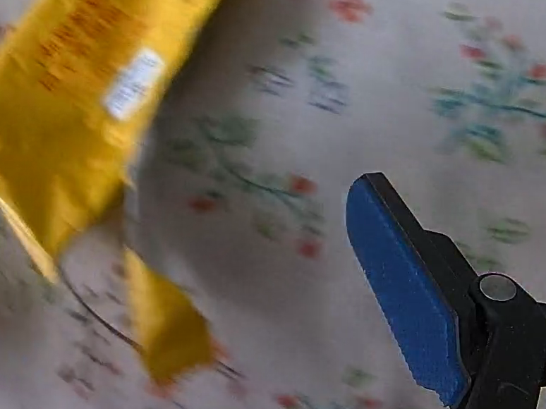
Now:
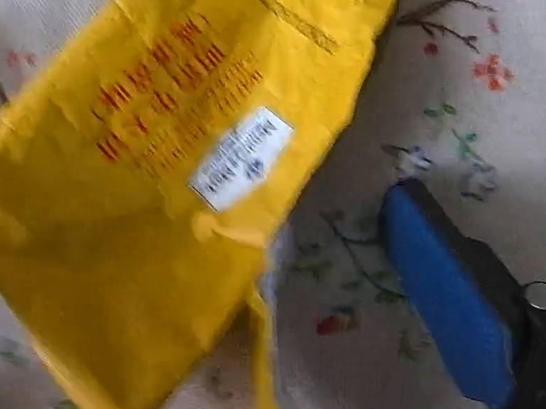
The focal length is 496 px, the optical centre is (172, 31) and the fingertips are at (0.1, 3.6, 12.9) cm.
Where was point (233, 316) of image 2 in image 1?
[114, 188]
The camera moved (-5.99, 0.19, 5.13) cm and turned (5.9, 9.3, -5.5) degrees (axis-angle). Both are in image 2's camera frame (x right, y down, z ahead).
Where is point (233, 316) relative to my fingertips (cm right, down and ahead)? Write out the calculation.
In image 1: (114, 188)
Lens distortion: significant, but it mostly cancels in the depth
With the camera's turn undone = (114, 188) rotated by (-5.9, -9.3, 5.5) degrees = (7, 242)
Disparity in x = 7 - 233 = -226 px
Pixels from centre = 7 - 172 = -165 px
Depth = (focal length * move right - pixels from centre * move ahead) / disparity = (496 * (-5.99) - (-165) * 5.13) / (-226) = (-2971.04 - (-846.45)) / (-226) = -2124.59 / (-226) = 9.4 cm
Right of the camera: about 1.3 cm
Down from the camera: about 6.2 cm
From the fingertips = (right, down, depth) - fingertips = (1.3, 6.2, 9.4) - (0.1, 3.6, 12.9) = (1.2, 2.6, -3.5) cm
Would the fingertips close on that exact spot? maybe
